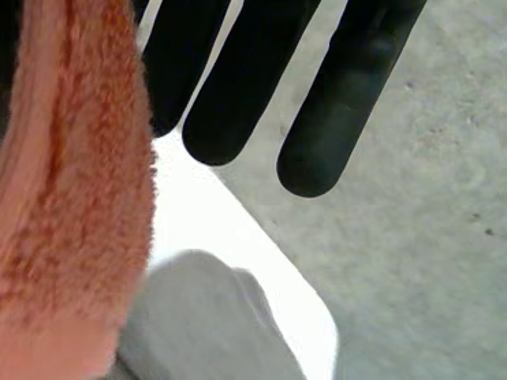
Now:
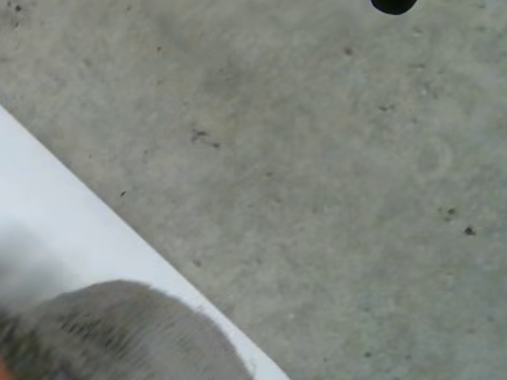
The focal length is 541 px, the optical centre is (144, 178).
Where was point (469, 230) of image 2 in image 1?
[488, 231]
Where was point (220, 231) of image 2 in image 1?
[293, 202]
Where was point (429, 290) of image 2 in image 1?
[448, 269]
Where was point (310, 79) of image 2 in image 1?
[376, 102]
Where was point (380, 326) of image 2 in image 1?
[405, 287]
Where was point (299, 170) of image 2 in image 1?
[358, 167]
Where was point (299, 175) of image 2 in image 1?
[358, 171]
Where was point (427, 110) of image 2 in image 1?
[468, 136]
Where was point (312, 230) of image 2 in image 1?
[362, 212]
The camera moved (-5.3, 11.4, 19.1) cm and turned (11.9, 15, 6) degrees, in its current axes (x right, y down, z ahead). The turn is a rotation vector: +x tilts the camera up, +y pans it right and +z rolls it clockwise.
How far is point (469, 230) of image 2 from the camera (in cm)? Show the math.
In image 1: (488, 231)
Lens distortion: small
Without the rotation = (488, 231) rotated by (-11.9, -15, -6) degrees = (330, 308)
Shift in x = 330 − 469 = -139 px
Pixels from centre = 330 − 144 = 186 px
Depth = (focal length × move right − pixels from centre × move ahead) ÷ shift = (541 × (-5.3) − 186 × 19.1) ÷ (-139) = (-2867.3 − 3552.6) ÷ (-139) = -6419.9 ÷ (-139) = 46.2 cm
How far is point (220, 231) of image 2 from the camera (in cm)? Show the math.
In image 1: (293, 202)
Lens distortion: small
Without the rotation = (293, 202) rotated by (-11.9, -15, -6) degrees = (157, 306)
Shift in y = 306 − 231 = 75 px
Pixels from centre = 306 − 178 = 128 px
Depth = (focal length × move down − pixels from centre × move ahead) ÷ shift = (541 × 11.4 − 128 × 19.1) ÷ 75 = (6167.4 − 2444.8) ÷ 75 = 3722.6 ÷ 75 = 49.6 cm
